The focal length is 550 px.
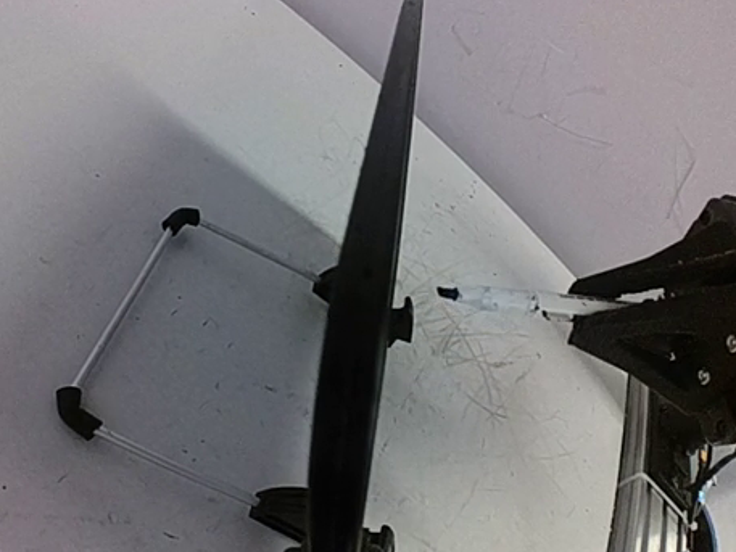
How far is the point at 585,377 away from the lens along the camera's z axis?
0.53m

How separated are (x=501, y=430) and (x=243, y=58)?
1.432 feet

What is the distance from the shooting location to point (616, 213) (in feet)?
2.15

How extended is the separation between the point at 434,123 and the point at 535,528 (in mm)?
536

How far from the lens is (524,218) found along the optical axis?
714 mm

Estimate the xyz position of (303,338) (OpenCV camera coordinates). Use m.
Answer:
(-0.040, 0.039, 0.334)

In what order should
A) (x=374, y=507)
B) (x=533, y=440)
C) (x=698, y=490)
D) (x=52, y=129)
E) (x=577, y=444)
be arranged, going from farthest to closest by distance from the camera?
(x=698, y=490)
(x=577, y=444)
(x=533, y=440)
(x=52, y=129)
(x=374, y=507)

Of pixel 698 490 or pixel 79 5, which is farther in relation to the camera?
pixel 698 490

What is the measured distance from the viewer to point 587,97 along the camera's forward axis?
0.62m

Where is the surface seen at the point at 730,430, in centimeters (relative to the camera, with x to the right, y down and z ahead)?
(14.9, 6.2, 18.6)

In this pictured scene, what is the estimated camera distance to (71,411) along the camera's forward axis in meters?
0.21

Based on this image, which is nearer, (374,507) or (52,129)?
(374,507)

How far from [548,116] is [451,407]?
43.8cm

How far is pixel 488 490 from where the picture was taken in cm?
34.3

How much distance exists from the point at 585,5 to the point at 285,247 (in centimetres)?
49.3

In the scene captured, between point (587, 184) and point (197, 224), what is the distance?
0.51m

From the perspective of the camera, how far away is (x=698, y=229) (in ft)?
0.69

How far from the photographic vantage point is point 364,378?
0.188ft

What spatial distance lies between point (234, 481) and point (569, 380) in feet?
1.19

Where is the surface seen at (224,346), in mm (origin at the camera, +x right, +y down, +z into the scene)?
(-79, 39, 294)

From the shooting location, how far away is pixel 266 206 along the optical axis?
0.40 meters

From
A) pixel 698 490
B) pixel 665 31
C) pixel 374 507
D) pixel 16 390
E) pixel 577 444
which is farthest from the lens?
pixel 665 31

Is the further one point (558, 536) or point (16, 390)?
point (558, 536)
